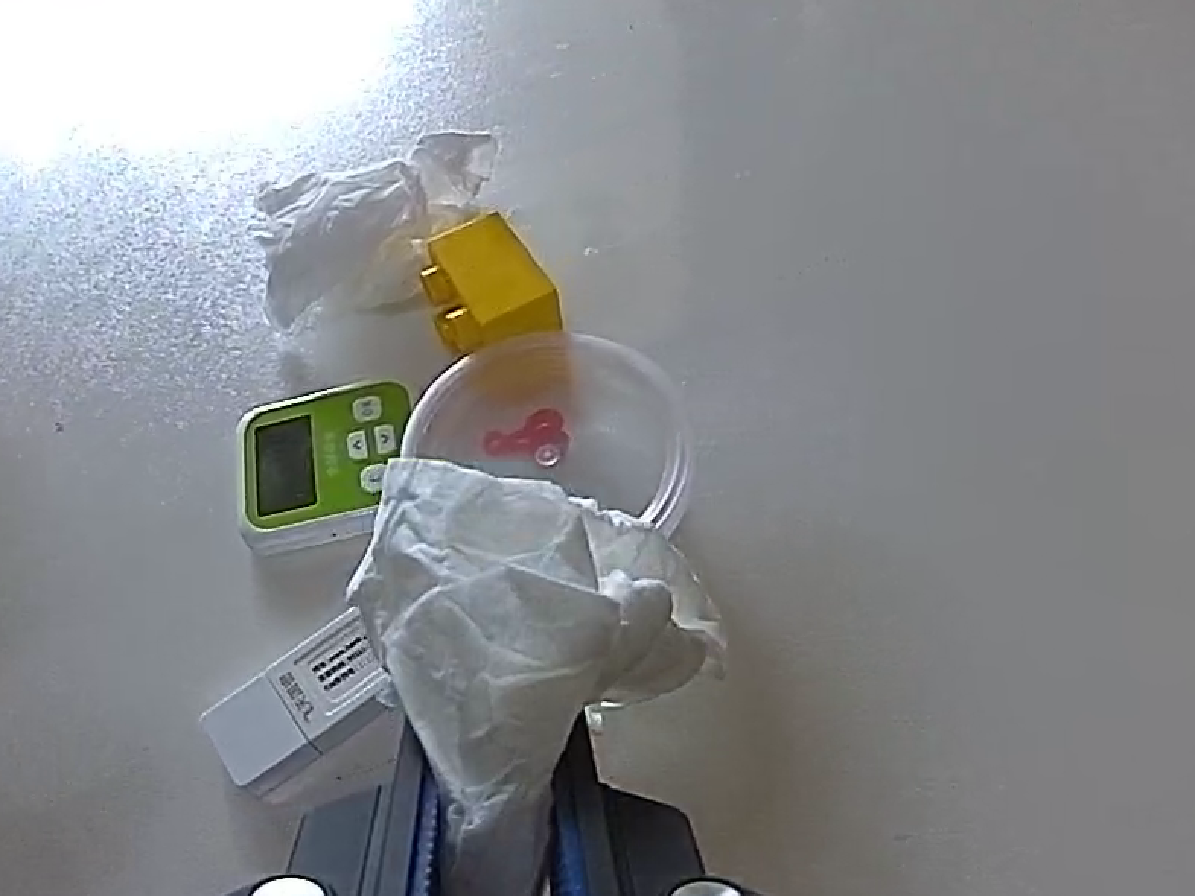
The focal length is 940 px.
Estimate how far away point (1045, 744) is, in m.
0.16
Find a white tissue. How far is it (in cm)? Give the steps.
Position in the image: (346, 235)
Endpoints: (266, 261), (475, 200)
Size in the image = √((475 − 266)² + (261 − 200)²) = 218 px
Real size ≈ 5.5 cm
Depth = focal length × real size / size in the image = 940 × 5.5 / 218 = 23.7 cm
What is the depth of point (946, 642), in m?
0.18
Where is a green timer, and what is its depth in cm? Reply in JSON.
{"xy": [312, 454], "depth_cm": 21.9}
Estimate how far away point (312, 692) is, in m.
0.19
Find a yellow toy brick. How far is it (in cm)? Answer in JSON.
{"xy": [489, 289], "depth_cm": 20.4}
